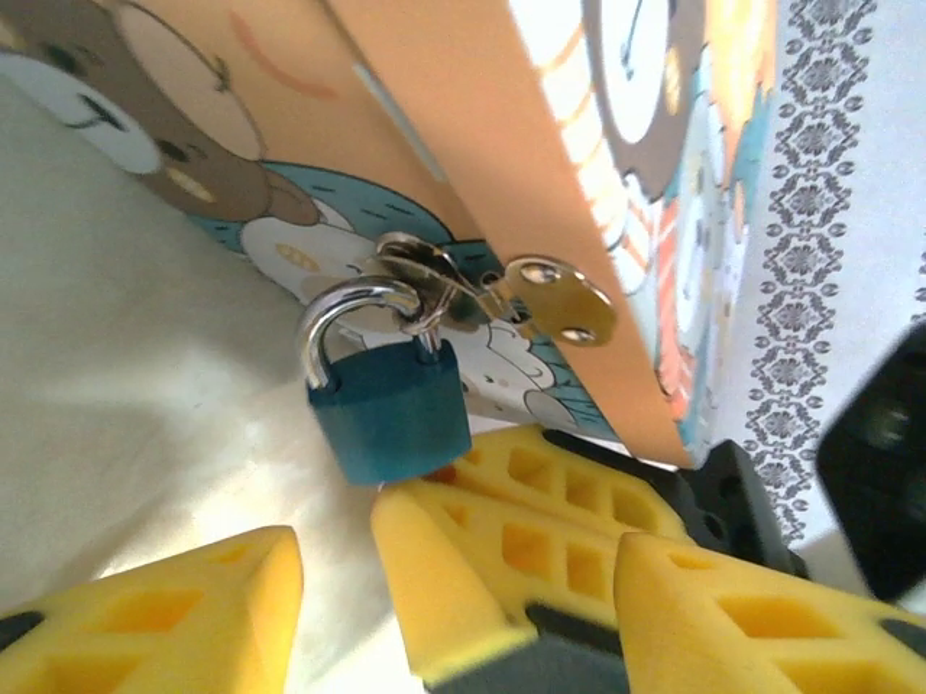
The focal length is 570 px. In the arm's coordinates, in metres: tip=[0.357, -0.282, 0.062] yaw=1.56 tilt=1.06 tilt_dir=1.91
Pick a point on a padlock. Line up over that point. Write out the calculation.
Padlock: pixel (388, 412)
Where the gripper would land: (264, 498)
Gap right in the picture ≈ -0.005 m (as if seen from straight overhead; perspective puts the point's pixel right of the landing spot)
Gap up in the picture ≈ 0.025 m
Picture right, in the arm's axes = (cos(yaw), sin(yaw)) = (cos(1.56), sin(1.56)) = (0.011, 1.000)
Picture up, in the arm's axes = (-sin(yaw), cos(yaw)) = (-1.000, 0.011)
Move = gap right × picture right + gap up × picture up = -0.005 × (0.011, 1.000) + 0.025 × (-1.000, 0.011) = (-0.025, -0.005) m
Goal = tip + move = (0.357, -0.282) + (-0.025, -0.005) = (0.332, -0.287) m
Length of the move = √((-0.025)² + (-0.005)²) = 0.025 m
Lined up before moving (within 0.02 m)? 0.025 ≥ 0.02, so no
